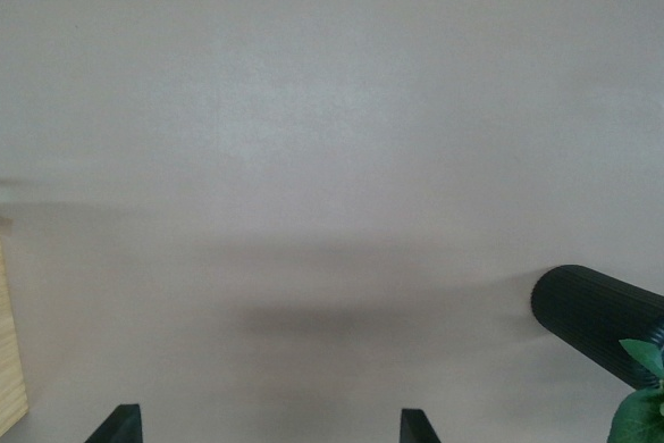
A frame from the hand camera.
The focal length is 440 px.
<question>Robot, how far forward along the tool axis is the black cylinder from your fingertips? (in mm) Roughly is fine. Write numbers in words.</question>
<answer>two hundred ninety-six millimetres</answer>
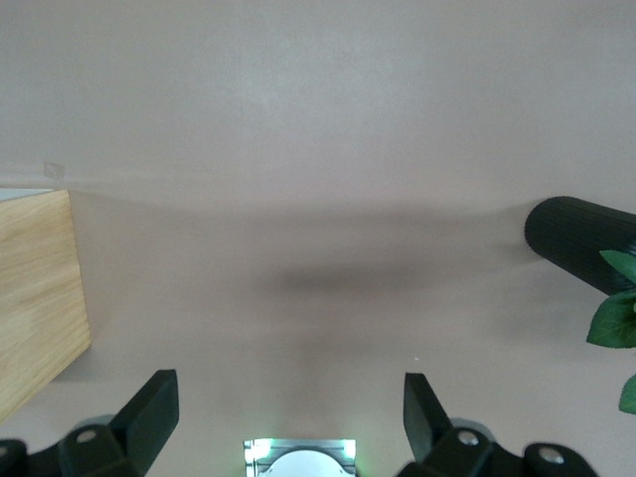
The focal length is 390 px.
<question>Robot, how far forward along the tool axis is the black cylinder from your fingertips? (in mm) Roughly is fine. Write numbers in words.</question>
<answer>two hundred ninety-nine millimetres</answer>
